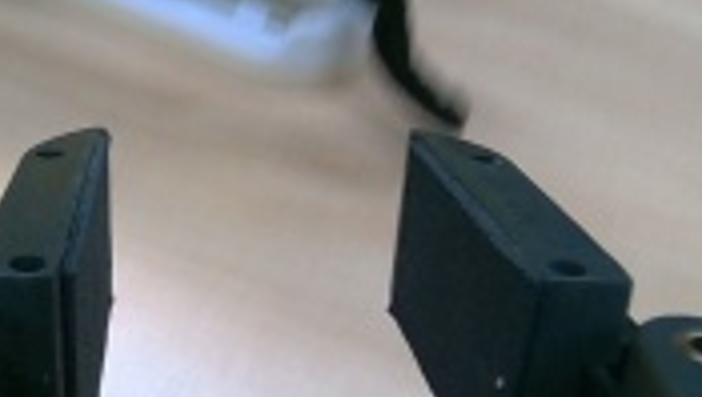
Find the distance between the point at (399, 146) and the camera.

25.4 cm

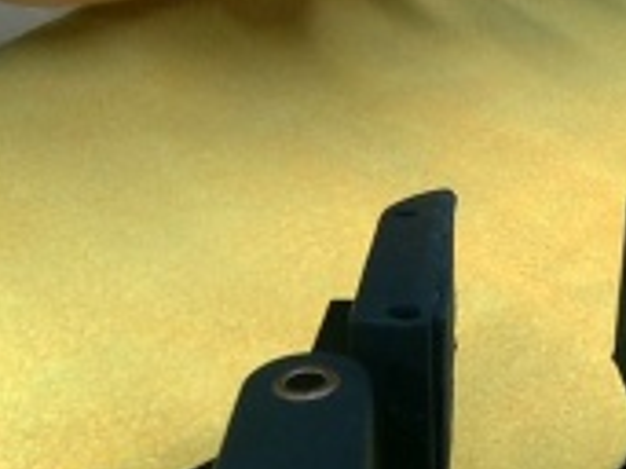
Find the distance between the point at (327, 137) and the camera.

20.7 cm

